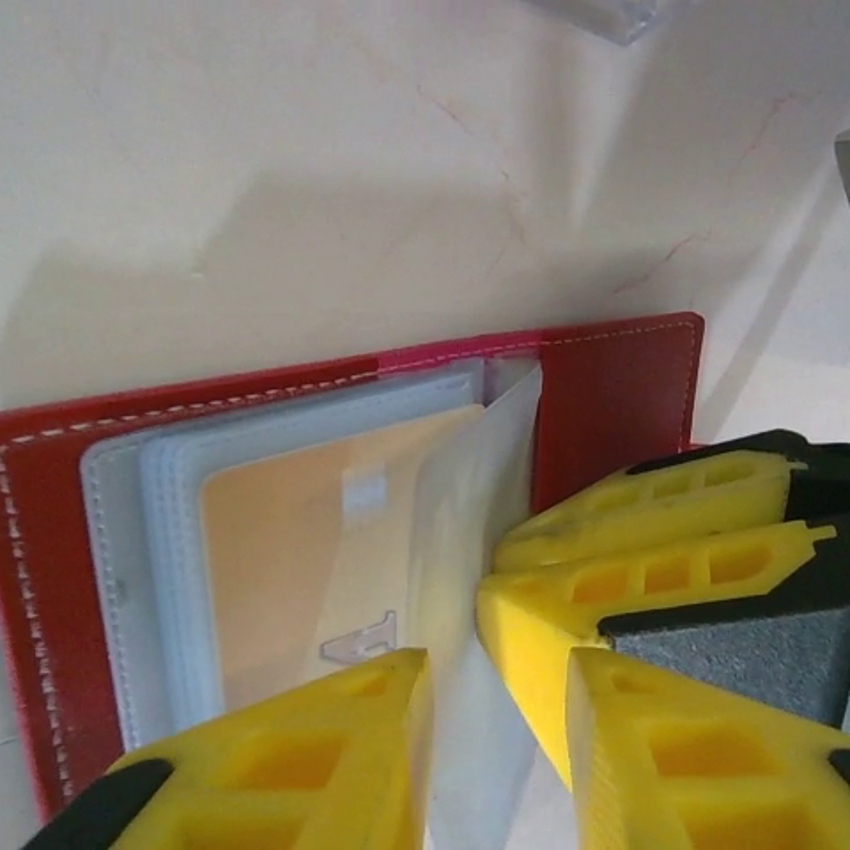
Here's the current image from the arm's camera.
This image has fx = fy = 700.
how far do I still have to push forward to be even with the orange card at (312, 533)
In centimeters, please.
about 2.2 centimeters
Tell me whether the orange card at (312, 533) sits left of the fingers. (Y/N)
Y
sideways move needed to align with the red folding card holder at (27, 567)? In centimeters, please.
left: 5.9 centimeters
